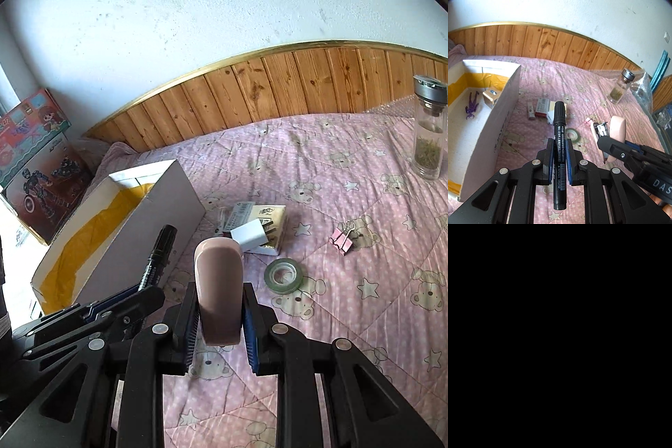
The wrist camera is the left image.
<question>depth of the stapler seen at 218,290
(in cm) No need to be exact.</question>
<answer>Approximately 10cm</answer>
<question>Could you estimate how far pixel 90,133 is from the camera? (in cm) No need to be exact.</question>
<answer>Approximately 82cm</answer>
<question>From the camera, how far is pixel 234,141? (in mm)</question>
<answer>Approximately 578mm</answer>
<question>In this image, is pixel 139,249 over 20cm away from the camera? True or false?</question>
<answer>True</answer>
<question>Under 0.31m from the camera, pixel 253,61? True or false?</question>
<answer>False</answer>
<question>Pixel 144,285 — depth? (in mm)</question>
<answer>Approximately 149mm</answer>
